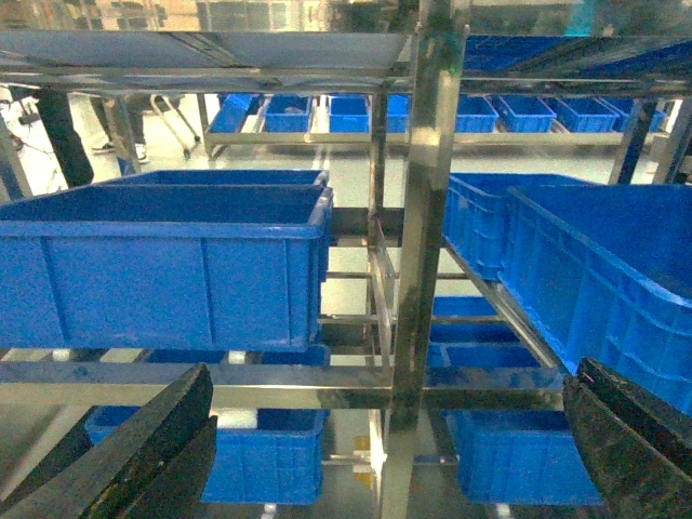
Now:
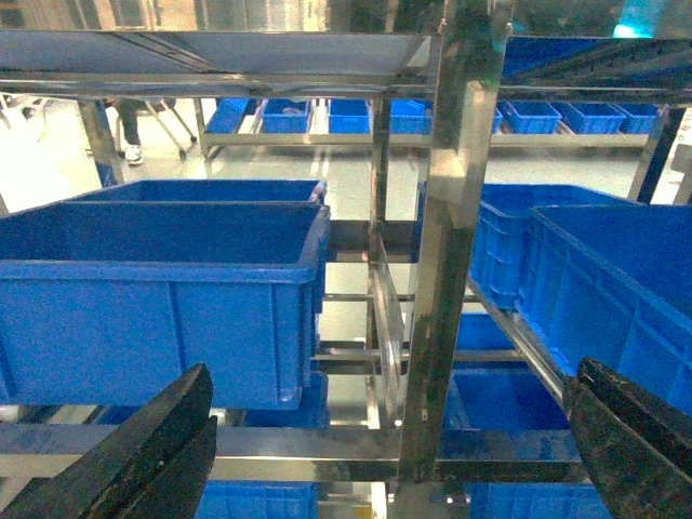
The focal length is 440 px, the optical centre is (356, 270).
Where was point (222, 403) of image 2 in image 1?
[241, 346]
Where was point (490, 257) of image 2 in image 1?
[476, 234]
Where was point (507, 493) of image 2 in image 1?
[490, 442]
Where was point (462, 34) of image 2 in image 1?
[433, 33]
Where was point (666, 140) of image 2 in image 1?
[641, 131]
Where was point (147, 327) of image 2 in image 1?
[181, 278]
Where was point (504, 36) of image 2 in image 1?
[464, 35]
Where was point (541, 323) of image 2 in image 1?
[518, 287]
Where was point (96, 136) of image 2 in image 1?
[116, 132]
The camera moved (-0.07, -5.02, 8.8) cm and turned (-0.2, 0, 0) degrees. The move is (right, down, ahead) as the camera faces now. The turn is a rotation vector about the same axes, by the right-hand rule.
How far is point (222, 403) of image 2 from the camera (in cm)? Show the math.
Same point in image 1: (241, 346)
Lens distortion: small
With the camera's turn undone = (241, 346) rotated by (0.2, 0, 0) degrees = (241, 344)
Shift in y = 344 - 403 = -59 px
Pixels from centre = 344 - 270 = 74 px
Depth = (focal length * move down - pixels from centre * move ahead) / shift = (440 * (-5.02) - 74 * 8.8) / (-59) = (-2208.8 - 651.2) / (-59) = -2860 / (-59) = 48.5 cm
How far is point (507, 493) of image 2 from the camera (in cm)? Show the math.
Same point in image 1: (490, 442)
Lens distortion: small
With the camera's turn undone = (490, 442) rotated by (0.2, 0, 0) degrees = (490, 440)
Shift in y = 440 - 493 = -53 px
Pixels from centre = 440 - 270 = 170 px
Depth = (focal length * move down - pixels from centre * move ahead) / shift = (440 * (-5.02) - 170 * 8.8) / (-53) = (-2208.8 - 1496) / (-53) = -3704.8 / (-53) = 69.9 cm
